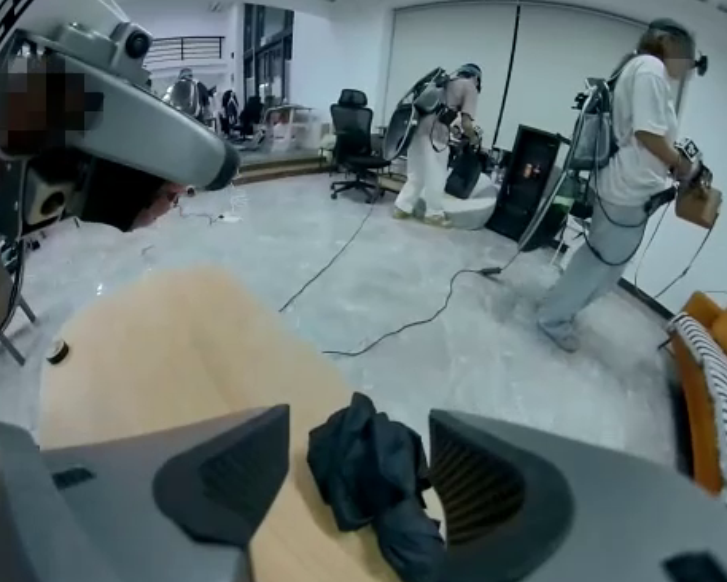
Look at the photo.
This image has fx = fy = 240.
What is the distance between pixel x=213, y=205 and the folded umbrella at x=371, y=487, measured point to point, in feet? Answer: 8.9 feet
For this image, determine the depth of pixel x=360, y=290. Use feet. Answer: 4.2 feet
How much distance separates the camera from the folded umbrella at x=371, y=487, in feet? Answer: 0.6 feet
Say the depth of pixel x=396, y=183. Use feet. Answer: 9.1 feet
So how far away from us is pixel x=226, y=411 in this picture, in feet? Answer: 0.9 feet
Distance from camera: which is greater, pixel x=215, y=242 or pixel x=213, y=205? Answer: Pixel x=213, y=205
